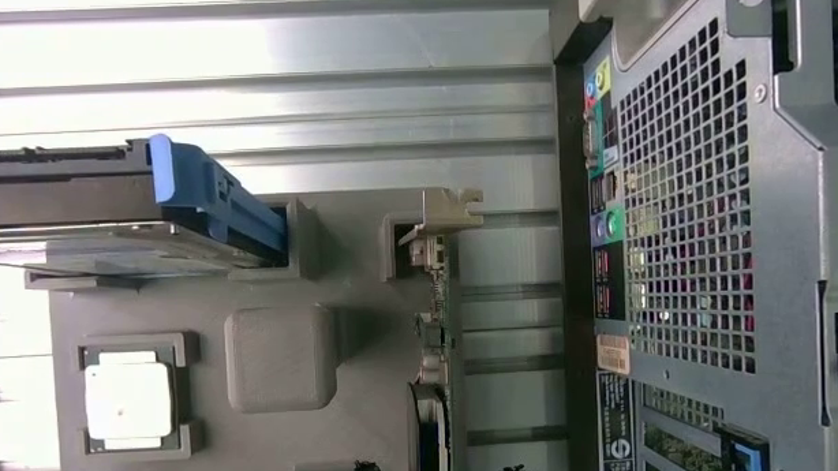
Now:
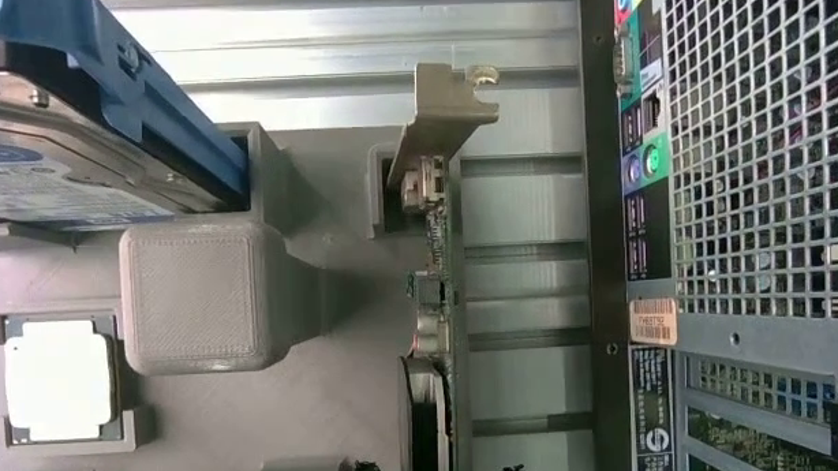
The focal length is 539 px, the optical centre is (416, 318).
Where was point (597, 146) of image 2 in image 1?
[570, 205]
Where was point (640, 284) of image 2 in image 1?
[604, 322]
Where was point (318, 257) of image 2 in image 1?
[340, 298]
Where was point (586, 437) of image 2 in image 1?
[562, 446]
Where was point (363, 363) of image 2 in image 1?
[377, 385]
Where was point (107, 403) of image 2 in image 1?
[167, 419]
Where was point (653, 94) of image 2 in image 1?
[612, 172]
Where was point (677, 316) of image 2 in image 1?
[629, 351]
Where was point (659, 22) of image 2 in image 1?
[616, 117]
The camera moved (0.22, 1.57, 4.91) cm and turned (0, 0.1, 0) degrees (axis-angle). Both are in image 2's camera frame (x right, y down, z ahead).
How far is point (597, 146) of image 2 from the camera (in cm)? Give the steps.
Same point in image 1: (570, 205)
Lens distortion: small
Without the rotation = (570, 205) rotated by (0, -0.1, 0) degrees = (569, 205)
Shift in y = 205 - 146 = 59 px
Pixels from centre = 205 - 318 = -113 px
Depth = (focal length * move down - pixels from centre * move ahead) / shift = (539 * 1.57 - (-113) * 4.91) / 59 = (846.23 - (-554.83)) / 59 = 1401.06 / 59 = 23.7 cm
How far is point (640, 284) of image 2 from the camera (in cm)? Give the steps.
Same point in image 1: (604, 322)
Lens distortion: small
Without the rotation = (604, 322) rotated by (0, -0.1, 0) degrees = (603, 322)
Shift in y = 322 - 284 = 38 px
Pixels from centre = 322 - 318 = 4 px
Depth = (focal length * move down - pixels from centre * move ahead) / shift = (539 * 1.57 - 4 * 4.91) / 38 = (846.23 - 19.64) / 38 = 826.59 / 38 = 21.8 cm
